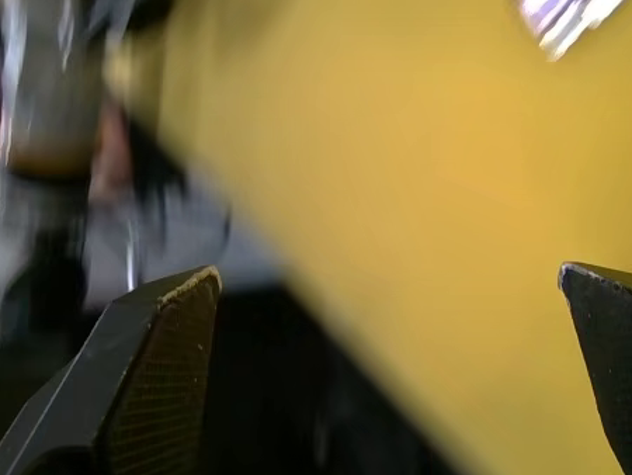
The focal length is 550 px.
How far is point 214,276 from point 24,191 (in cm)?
32.1

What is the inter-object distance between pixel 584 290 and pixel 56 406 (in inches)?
3.20

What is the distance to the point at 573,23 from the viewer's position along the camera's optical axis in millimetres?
104

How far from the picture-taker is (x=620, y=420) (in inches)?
3.13

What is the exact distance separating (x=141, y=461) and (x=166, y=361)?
0.01 metres

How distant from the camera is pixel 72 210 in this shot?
1.275 feet

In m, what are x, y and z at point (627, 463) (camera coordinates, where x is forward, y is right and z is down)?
(0.078, 0.046, 0.033)

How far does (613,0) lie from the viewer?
9.8 cm

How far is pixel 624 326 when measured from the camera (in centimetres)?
7.8

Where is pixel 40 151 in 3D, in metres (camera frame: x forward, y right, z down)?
(0.352, -0.172, -0.054)

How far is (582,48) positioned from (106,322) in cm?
9.7

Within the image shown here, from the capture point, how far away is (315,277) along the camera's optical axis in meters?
0.20

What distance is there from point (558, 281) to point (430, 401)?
0.183ft

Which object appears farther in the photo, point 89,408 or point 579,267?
point 579,267

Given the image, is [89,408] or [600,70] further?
[600,70]

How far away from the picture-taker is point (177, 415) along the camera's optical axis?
76 mm

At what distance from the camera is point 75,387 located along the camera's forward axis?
65 millimetres

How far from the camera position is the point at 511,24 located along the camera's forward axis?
0.383ft

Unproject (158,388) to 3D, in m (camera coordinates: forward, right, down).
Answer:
(0.071, -0.020, 0.019)
